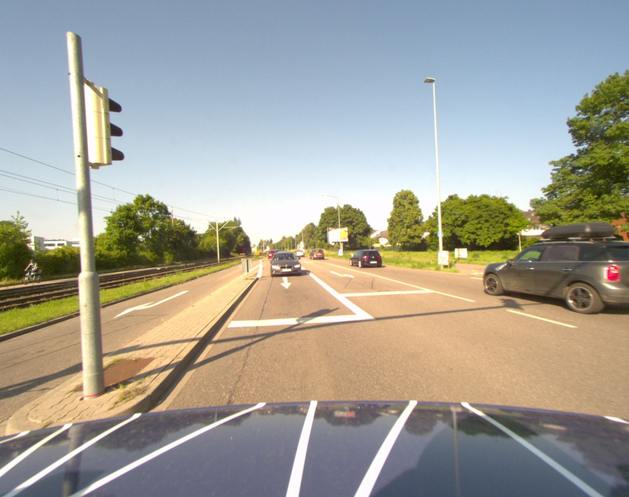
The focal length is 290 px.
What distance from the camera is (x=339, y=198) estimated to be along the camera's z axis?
47.0 metres

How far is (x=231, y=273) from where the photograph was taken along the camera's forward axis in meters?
23.3

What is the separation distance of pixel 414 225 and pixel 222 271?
51.8 metres

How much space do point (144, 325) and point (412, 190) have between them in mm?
71447

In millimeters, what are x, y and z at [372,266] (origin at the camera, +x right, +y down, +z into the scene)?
(4223, 1348, 21616)

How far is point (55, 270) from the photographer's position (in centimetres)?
2825

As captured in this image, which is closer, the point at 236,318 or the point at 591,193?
the point at 236,318

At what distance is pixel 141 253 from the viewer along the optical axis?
45115 mm

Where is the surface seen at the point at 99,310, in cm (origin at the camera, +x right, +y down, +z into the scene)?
(-687, 199, 929)

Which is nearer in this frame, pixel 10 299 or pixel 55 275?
pixel 10 299

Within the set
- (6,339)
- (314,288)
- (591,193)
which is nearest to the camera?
(6,339)

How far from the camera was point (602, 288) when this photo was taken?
5820 millimetres

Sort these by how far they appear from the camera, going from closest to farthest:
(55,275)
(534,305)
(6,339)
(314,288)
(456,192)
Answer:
(6,339) < (534,305) < (314,288) < (55,275) < (456,192)

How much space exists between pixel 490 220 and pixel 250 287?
155 feet

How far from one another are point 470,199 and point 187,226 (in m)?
56.7

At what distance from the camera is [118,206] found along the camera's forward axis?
40.6 metres

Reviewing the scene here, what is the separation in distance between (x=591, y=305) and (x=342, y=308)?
17.6ft

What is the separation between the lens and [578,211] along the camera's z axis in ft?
116

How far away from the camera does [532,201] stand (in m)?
42.4

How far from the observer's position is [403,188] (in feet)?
233

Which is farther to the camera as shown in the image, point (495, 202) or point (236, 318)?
point (495, 202)

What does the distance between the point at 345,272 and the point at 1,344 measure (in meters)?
15.7

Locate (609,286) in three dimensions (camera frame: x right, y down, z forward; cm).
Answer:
(567, 73, 567)
